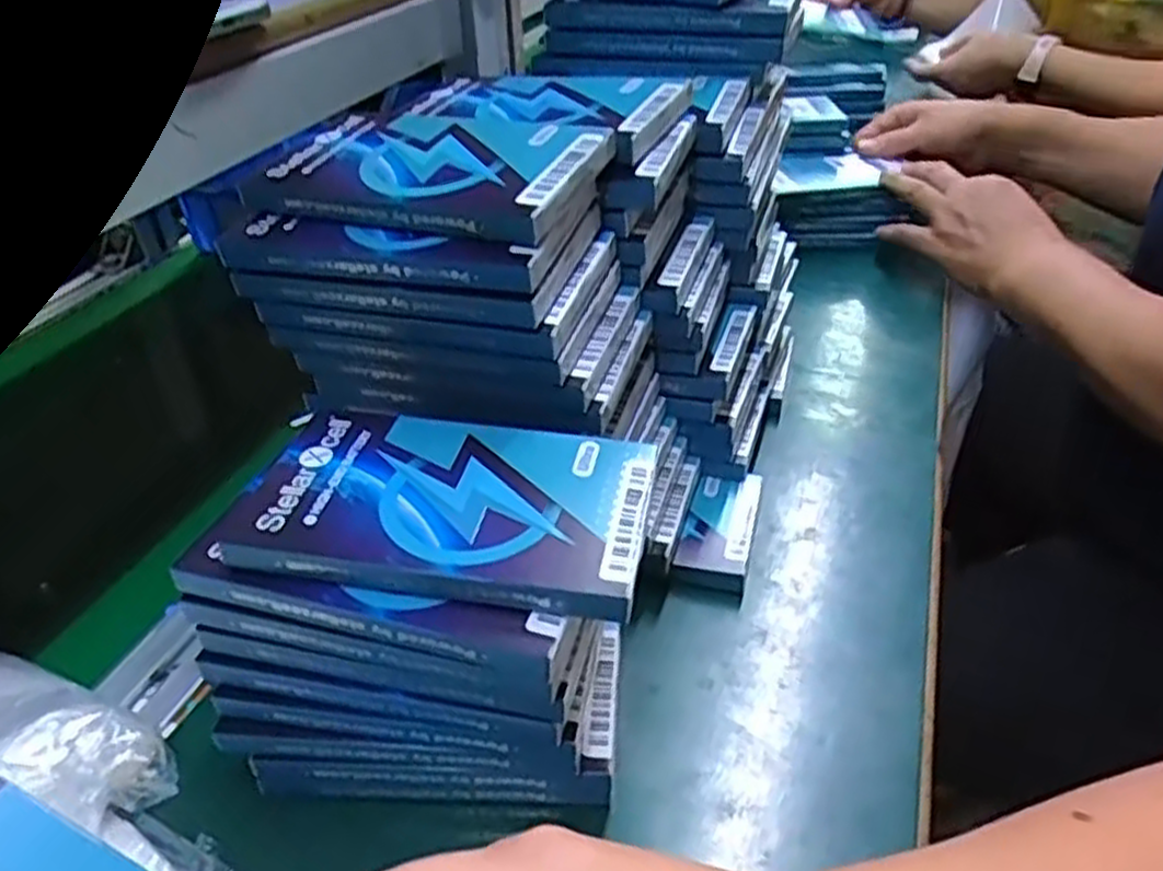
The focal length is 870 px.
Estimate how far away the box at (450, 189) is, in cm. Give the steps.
Edges: (264, 167), (580, 201)
True size ≈ 13.0 cm
Apparent size = √((580 − 264)² + (201 − 167)²) = 318 px
Distance from the camera = focal length × true size / apparent size = 870 × 13.0 / 318 = 35.6 cm
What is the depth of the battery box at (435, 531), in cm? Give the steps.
Edges: (224, 517), (638, 572)
True size ≈ 14.5 cm
Apparent size = √((638 − 224)² + (572 − 517)²) = 418 px
Distance from the camera = focal length × true size / apparent size = 870 × 14.5 / 418 = 30.2 cm
